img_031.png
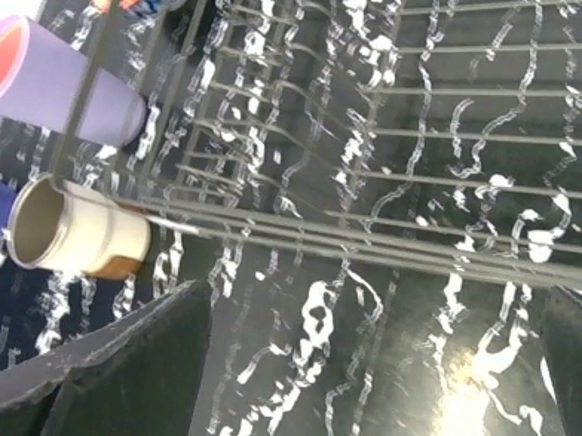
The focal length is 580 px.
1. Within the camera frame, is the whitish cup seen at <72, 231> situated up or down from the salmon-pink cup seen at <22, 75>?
down
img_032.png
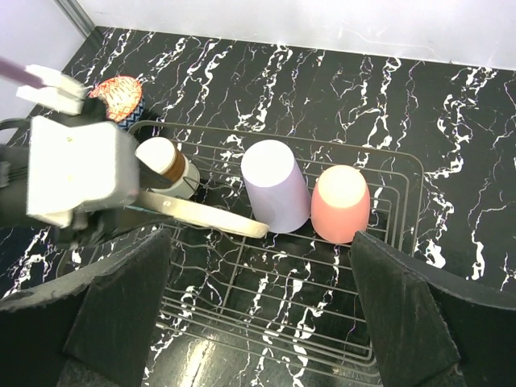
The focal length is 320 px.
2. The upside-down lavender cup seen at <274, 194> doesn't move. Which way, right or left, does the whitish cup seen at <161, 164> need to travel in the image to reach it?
right
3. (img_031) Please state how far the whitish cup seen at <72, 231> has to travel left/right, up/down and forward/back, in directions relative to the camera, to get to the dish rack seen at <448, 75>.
right by 285 millimetres, up by 109 millimetres and back by 44 millimetres
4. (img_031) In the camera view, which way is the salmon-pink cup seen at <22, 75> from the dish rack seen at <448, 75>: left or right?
left
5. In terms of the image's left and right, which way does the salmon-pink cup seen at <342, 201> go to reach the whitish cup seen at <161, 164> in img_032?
left
